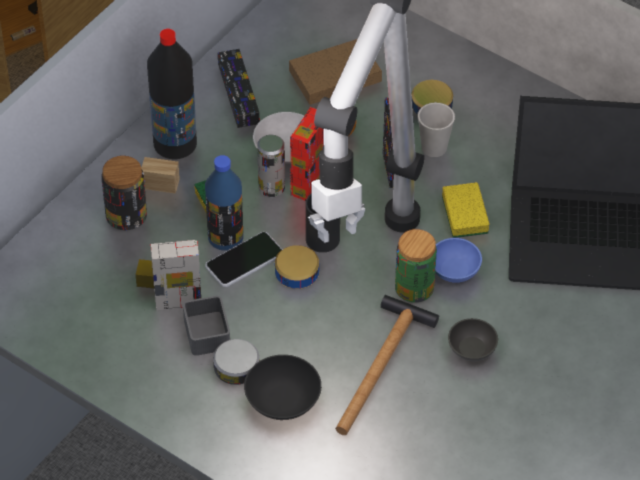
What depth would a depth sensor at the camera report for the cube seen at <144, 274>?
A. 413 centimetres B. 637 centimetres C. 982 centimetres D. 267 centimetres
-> A
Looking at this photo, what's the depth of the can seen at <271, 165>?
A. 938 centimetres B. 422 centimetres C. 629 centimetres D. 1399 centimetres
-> B
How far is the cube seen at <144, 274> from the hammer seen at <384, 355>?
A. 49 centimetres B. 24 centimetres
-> A
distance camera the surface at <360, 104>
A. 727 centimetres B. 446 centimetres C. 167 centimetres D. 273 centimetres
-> B
